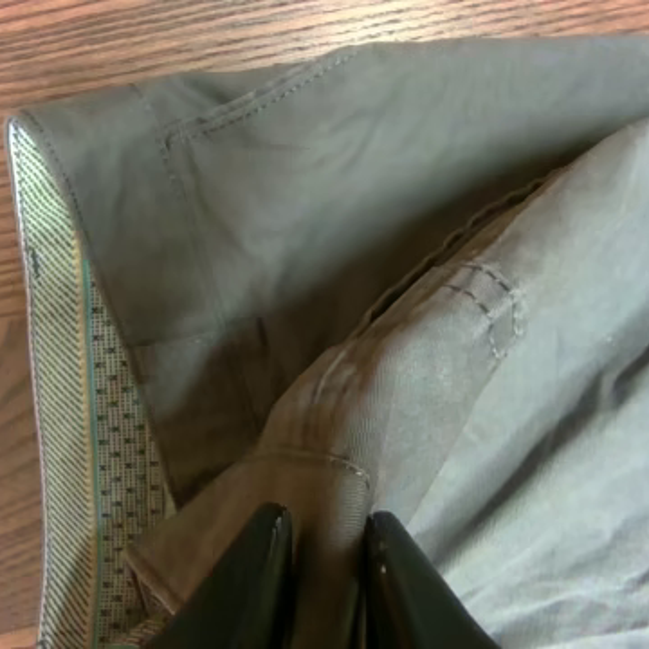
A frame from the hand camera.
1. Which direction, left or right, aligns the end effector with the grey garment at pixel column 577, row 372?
right
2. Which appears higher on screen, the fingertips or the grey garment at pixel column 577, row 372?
the grey garment at pixel column 577, row 372
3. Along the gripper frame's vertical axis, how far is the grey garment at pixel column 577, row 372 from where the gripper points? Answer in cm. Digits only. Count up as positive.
-3.8
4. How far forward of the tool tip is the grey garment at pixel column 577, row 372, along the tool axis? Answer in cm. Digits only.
11.5
